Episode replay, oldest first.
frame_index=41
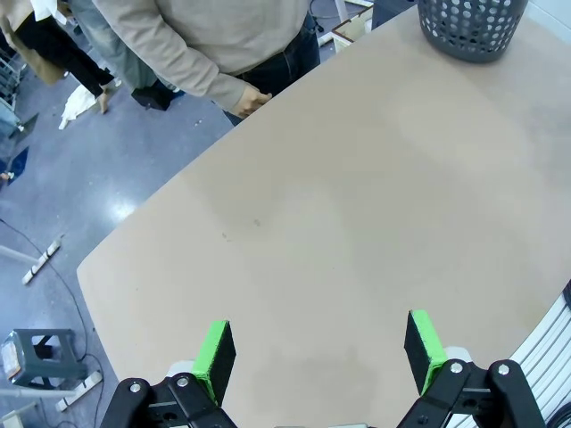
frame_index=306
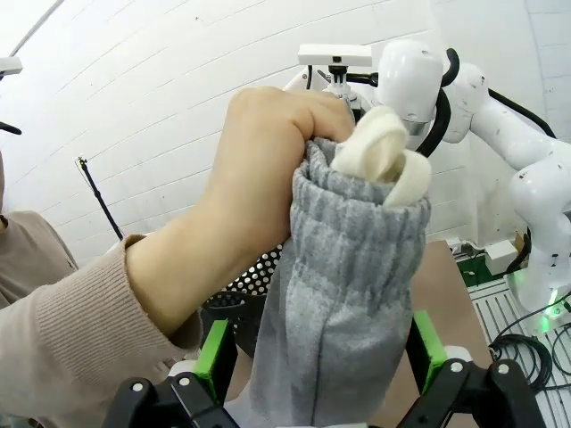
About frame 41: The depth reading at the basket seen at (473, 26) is 41 centimetres.
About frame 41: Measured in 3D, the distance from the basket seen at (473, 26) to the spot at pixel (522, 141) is 21 centimetres.
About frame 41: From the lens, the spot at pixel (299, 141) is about 53 centimetres away.
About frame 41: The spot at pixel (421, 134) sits 48 centimetres from the camera.
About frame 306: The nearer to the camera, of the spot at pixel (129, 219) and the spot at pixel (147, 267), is the spot at pixel (147, 267).
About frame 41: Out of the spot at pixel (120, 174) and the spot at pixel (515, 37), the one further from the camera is the spot at pixel (120, 174).
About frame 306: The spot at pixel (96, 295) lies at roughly 15 centimetres from the camera.
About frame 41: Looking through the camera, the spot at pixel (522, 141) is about 43 centimetres away.
